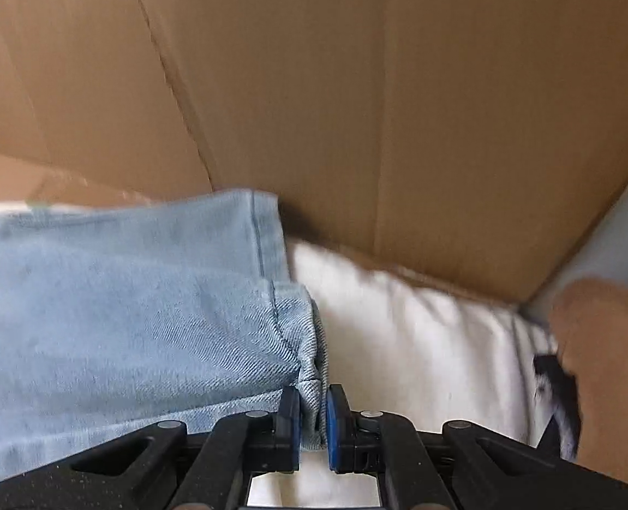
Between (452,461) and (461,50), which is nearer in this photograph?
(452,461)

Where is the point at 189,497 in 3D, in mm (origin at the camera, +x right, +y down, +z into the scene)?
(-21, 39, 56)

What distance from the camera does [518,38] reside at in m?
0.139

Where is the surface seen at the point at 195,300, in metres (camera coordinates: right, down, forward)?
(-0.053, 0.020, 0.174)

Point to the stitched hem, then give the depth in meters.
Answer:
(311, 400), 0.132 meters

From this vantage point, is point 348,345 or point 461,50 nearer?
point 461,50

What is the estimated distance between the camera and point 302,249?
24.1 cm

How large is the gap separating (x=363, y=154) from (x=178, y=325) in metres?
0.136

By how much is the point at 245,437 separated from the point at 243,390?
6.9 cm

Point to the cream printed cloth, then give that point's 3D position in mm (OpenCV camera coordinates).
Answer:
(401, 323), at (46, 35, 206)

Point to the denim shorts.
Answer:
(74, 323)

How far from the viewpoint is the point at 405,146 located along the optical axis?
21.1 centimetres

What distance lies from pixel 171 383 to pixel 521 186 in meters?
0.198

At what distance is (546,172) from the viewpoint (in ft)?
0.602

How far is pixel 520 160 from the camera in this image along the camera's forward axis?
18.5 cm

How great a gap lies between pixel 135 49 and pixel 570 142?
0.259 meters

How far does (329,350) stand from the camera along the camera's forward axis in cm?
19.7

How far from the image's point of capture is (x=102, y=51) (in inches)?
9.22

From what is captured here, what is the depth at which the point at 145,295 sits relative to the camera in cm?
18.2

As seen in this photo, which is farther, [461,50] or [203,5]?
[203,5]
